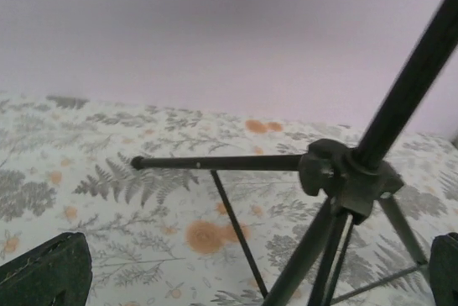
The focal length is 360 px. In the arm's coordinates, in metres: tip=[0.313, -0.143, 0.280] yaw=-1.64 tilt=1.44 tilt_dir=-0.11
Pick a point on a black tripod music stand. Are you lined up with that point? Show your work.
Black tripod music stand: at (360, 181)
Where the gripper would land, going straight down: below the image
Offset right in the image ≈ 0.083 m
Offset up in the image ≈ 0.113 m
Image right, in the arm's axes = (cos(yaw), sin(yaw)) = (cos(-1.64), sin(-1.64)) = (-0.069, -0.998)
Image up, in the arm's axes = (-sin(yaw), cos(yaw)) = (0.998, -0.069)
Move = offset right * image right + offset up * image up = 0.083 * (-0.069, -0.998) + 0.113 * (0.998, -0.069) = (0.107, -0.091) m
Goal = tip + move = (0.313, -0.143) + (0.107, -0.091) = (0.420, -0.234) m
Length of the move = sqrt(0.107^2 + (-0.091)^2) = 0.140 m
Lined up (within 0.02 m)? 0.140 >= 0.02, so no
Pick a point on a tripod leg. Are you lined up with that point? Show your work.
Tripod leg: at (389, 205)
Where the gripper would land, going straight down: below the image
Offset right in the image ≈ 0.131 m
Offset up in the image ≈ 0.138 m
Image right, in the arm's axes = (cos(yaw), sin(yaw)) = (cos(-1.64), sin(-1.64)) = (-0.069, -0.998)
Image up, in the arm's axes = (-sin(yaw), cos(yaw)) = (0.998, -0.069)
Move = offset right * image right + offset up * image up = 0.131 * (-0.069, -0.998) + 0.138 * (0.998, -0.069) = (0.129, -0.140) m
Goal = tip + move = (0.313, -0.143) + (0.129, -0.140) = (0.442, -0.283) m
Length of the move = sqrt(0.129^2 + (-0.140)^2) = 0.190 m
Lined up (within 0.02 m)? 0.190 >= 0.02, so no
